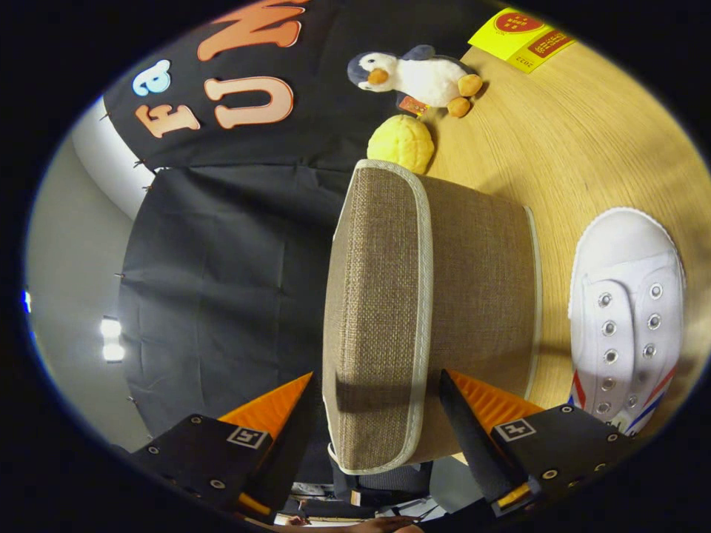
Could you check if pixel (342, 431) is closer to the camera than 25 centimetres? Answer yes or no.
yes
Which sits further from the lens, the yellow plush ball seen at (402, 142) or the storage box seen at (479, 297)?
the yellow plush ball
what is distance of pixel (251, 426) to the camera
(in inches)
2.9 inches
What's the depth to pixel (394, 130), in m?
0.388 metres
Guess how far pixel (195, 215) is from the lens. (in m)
0.956 metres
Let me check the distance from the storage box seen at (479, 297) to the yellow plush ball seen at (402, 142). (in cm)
36.7 centimetres
